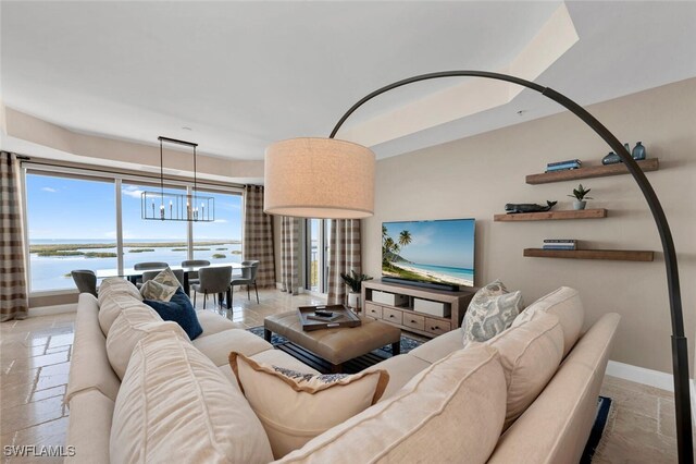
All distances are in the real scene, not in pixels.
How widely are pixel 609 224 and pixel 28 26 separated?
15.0ft

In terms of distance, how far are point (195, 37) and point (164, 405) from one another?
2.31 metres

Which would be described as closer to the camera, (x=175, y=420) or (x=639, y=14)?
(x=175, y=420)

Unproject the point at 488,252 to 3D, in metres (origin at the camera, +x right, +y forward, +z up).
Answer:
(1.56, 3.26, -0.22)

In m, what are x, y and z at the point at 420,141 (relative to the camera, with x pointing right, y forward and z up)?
(0.87, 3.53, 1.09)

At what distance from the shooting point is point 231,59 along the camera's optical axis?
7.53 feet

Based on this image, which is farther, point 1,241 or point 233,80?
point 1,241

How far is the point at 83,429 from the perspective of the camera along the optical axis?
32.2 inches

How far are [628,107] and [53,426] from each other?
15.7 ft

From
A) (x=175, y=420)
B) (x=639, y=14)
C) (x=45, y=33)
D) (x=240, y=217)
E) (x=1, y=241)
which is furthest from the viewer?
(x=240, y=217)

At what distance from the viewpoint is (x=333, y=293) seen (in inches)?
189

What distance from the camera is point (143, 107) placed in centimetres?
315

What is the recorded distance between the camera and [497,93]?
8.49ft

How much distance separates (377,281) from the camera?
4.05 m

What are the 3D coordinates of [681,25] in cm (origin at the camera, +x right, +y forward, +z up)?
(181, 160, 112)

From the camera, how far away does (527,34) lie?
2.02m

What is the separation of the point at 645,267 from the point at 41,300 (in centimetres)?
721

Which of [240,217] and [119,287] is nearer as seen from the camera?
[119,287]

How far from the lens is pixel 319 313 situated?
9.03ft

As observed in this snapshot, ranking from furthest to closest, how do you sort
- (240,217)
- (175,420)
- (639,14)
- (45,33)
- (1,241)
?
(240,217) → (1,241) → (45,33) → (639,14) → (175,420)

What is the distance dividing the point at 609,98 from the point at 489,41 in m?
1.26

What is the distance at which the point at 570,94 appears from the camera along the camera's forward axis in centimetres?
238

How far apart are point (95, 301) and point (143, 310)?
909mm
